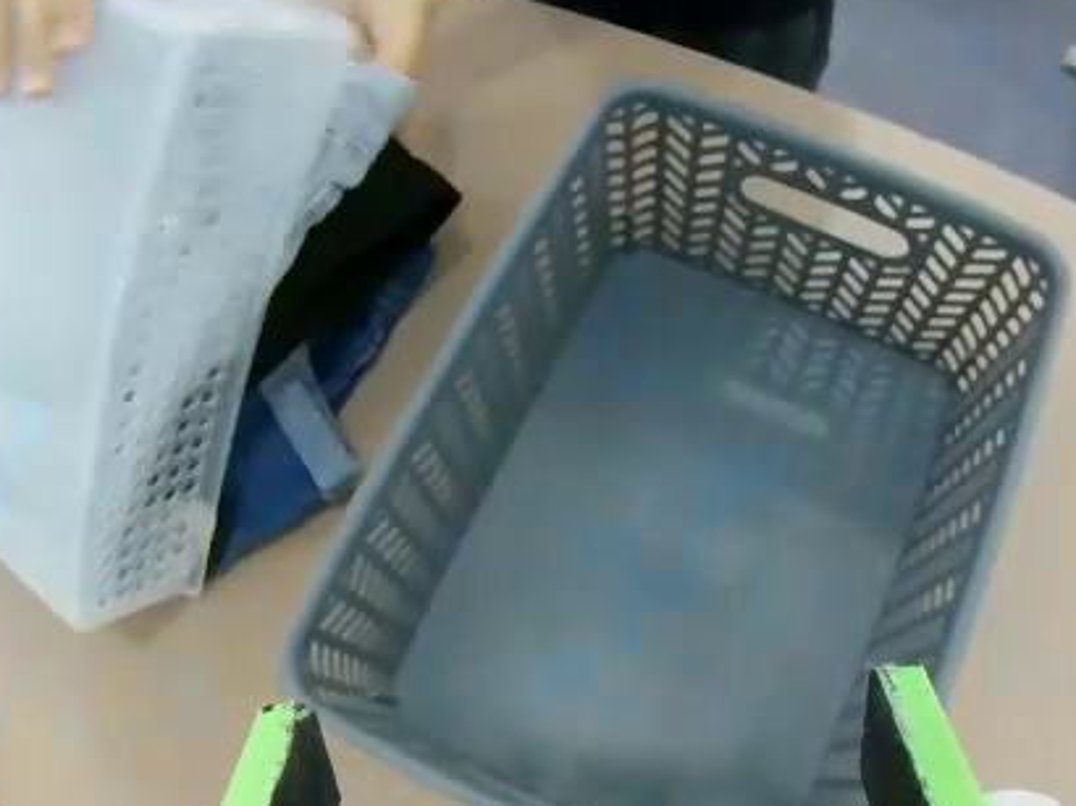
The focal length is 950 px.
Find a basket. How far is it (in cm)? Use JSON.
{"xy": [696, 476], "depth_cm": 47.0}
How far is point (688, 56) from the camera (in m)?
0.567
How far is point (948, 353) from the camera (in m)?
0.478
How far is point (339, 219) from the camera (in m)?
0.450
